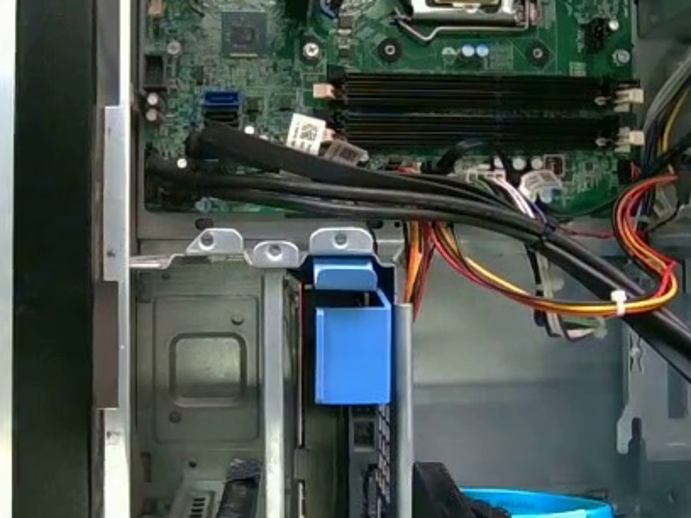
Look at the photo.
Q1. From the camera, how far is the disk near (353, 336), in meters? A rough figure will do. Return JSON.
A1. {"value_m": 0.18}

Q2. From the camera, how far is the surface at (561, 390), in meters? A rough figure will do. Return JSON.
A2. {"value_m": 0.36}

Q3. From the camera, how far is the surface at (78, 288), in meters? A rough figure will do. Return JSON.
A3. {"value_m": 0.16}

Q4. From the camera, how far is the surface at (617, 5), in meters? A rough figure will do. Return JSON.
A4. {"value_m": 0.34}

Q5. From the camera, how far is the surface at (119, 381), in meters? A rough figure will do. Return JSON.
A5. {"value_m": 0.17}

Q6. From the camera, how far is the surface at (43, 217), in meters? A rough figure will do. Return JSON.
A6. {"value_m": 0.16}

